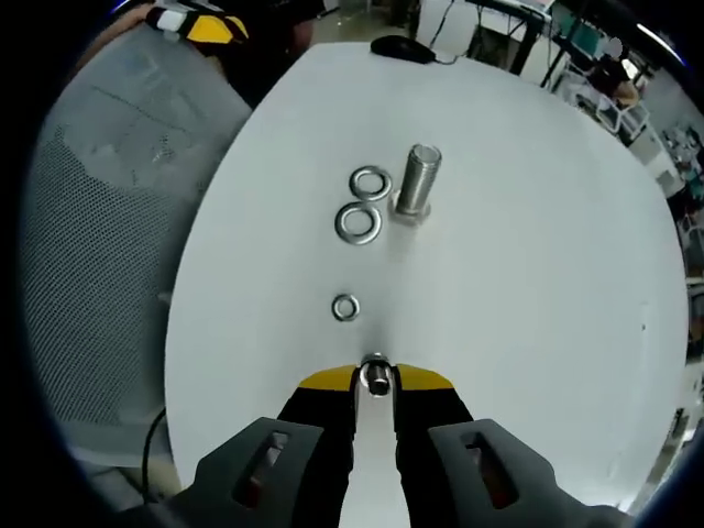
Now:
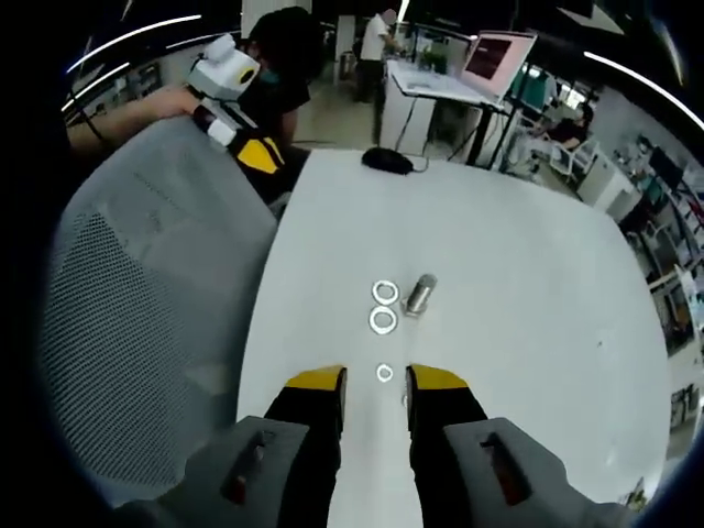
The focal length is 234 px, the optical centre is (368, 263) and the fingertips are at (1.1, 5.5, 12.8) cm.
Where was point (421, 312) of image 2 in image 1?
[419, 217]
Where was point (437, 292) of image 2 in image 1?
[440, 181]
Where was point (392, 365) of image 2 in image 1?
[361, 297]
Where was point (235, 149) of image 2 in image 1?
[186, 30]
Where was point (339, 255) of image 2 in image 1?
[316, 137]
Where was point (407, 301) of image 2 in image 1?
[398, 197]
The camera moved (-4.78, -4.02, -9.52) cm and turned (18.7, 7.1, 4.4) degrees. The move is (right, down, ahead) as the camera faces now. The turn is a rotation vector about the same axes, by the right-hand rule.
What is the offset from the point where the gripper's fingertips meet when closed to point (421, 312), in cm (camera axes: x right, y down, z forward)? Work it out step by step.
Same point in image 1: (419, 217)
Lens distortion: small
Corrected for the turn = (419, 217) rotated by (-18.7, -7.1, -4.4) degrees = (388, 292)
Parallax in x = 388 - 421 = -33 px
Pixels from centre = 388 - 368 = 20 px
Depth = (focal length * move right - pixels from centre * move ahead) / parallax = (234 * (-4.78) - 20 * (-9.52)) / (-33) = (-1118.52 - (-190.4)) / (-33) = -928.12 / (-33) = 28.1 cm
Right of the camera ≈ 6.7 cm
Down from the camera ≈ 6.3 cm
From the fingertips = (right, down, depth) - fingertips = (6.7, 6.3, 28.1) - (1.1, 5.5, 12.8) = (5.6, 0.8, 15.3) cm
Between the fingers? no
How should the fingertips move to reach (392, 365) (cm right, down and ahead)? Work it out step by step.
Same point in image 1: (361, 297)
Lens distortion: small
Corrected for the turn = (361, 297) rotated by (-18.7, -7.1, -4.4) degrees = (335, 385)
Parallax in x = 335 - 392 = -57 px
Pixels from centre = 335 - 368 = -33 px
Depth = (focal length * move right - pixels from centre * move ahead) / parallax = (234 * (-4.78) - (-33) * (-9.52)) / (-57) = (-1118.52 - 314.16) / (-57) = -1432.68 / (-57) = 25.1 cm
Right of the camera ≈ 2.8 cm
Down from the camera ≈ 11.9 cm
From the fingertips = (right, down, depth) - fingertips = (2.8, 11.9, 25.1) - (1.1, 5.5, 12.8) = (1.7, 6.4, 12.3) cm
Between the fingers? no
